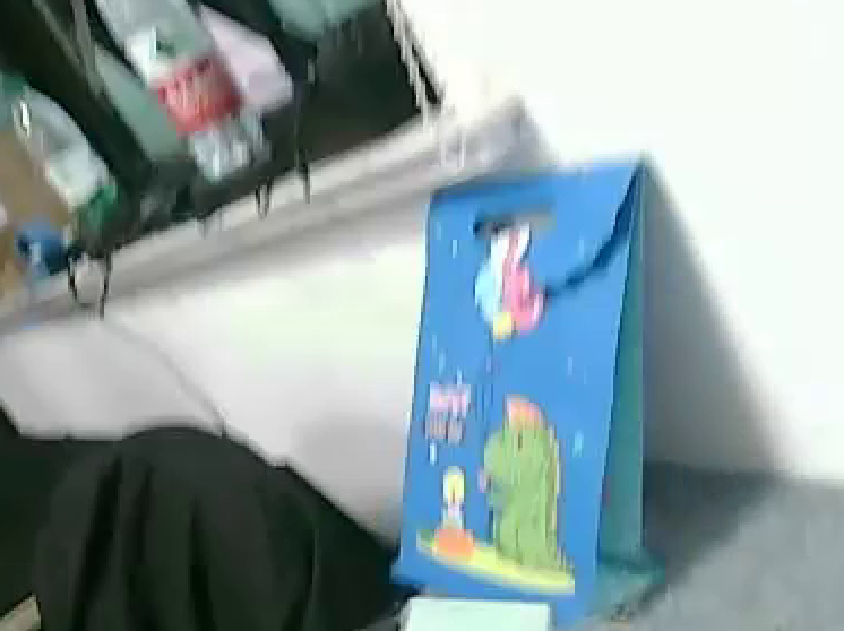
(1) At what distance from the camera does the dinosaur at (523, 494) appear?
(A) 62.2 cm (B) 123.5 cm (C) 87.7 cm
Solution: A
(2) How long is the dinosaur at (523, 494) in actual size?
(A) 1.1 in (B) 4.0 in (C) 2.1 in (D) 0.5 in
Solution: B
